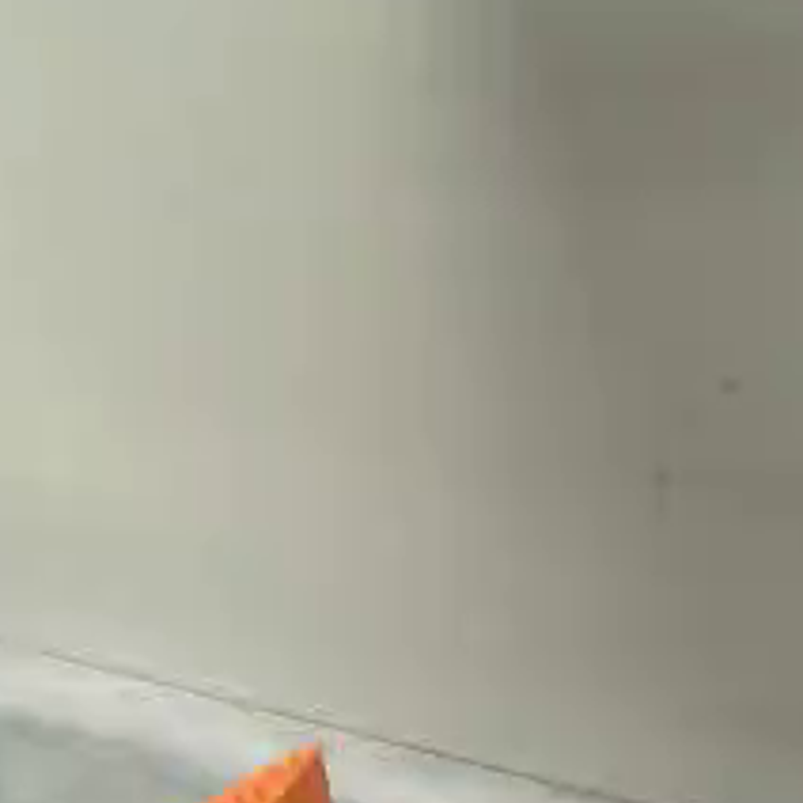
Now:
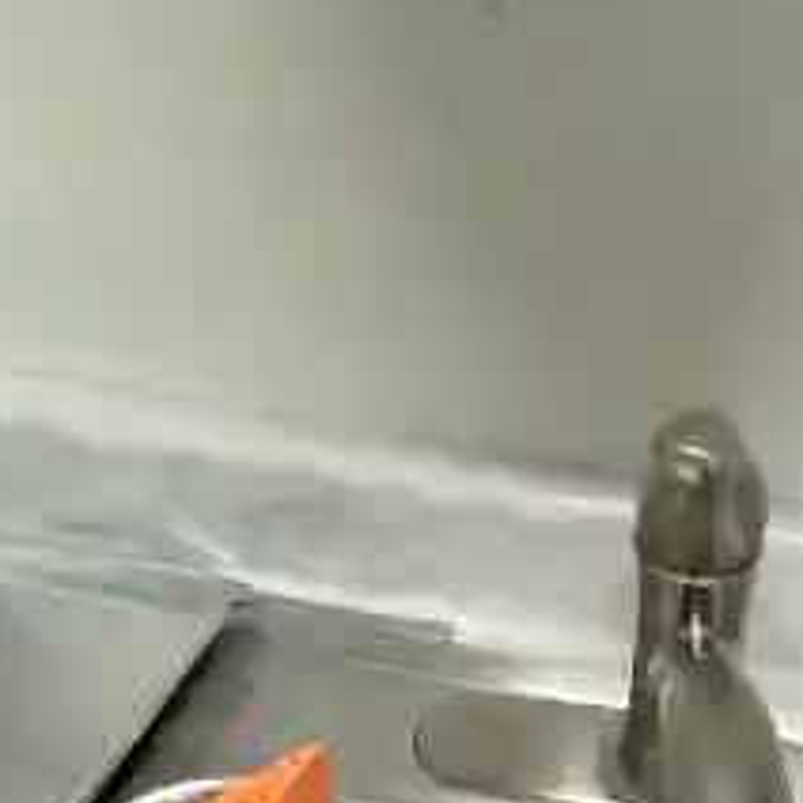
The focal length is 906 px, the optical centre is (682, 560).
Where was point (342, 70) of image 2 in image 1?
[548, 433]
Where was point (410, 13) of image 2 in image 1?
[636, 386]
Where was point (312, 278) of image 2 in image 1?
[473, 623]
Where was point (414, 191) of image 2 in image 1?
[607, 552]
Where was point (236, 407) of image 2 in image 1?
[362, 735]
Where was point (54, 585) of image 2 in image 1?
out of view
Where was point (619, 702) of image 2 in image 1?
out of view
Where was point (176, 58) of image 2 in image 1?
[364, 408]
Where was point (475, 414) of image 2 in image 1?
[634, 770]
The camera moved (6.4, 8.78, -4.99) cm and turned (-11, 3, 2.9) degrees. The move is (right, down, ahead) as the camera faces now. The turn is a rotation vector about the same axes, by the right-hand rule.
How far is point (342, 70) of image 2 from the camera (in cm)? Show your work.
Match in image 1: (548, 433)
Lens distortion: small
Corrected for the turn = (548, 433) rotated by (11, -3, -2.9) degrees = (480, 255)
Disparity in y = 255 − 70 = 185 px
Pixels from centre = 255 − 560 = -305 px
Depth = (focal length × move down − pixels from centre × move ahead) / disparity = (906 × 8.78 − (-305) × (-4.99)) / 185 = (7954.68 − 1521.95) / 185 = 6432.73 / 185 = 34.8 cm
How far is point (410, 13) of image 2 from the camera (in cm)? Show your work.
Match in image 1: (636, 386)
Lens distortion: small
Corrected for the turn = (636, 386) rotated by (11, -3, -2.9) degrees = (570, 199)
Disparity in y = 199 − 13 = 186 px
Pixels from centre = 199 − 560 = -361 px
Depth = (focal length × move down − pixels from centre × move ahead) / disparity = (906 × 8.78 − (-361) × (-4.99)) / 186 = (7954.68 − 1801.39) / 186 = 6153.29 / 186 = 33.1 cm
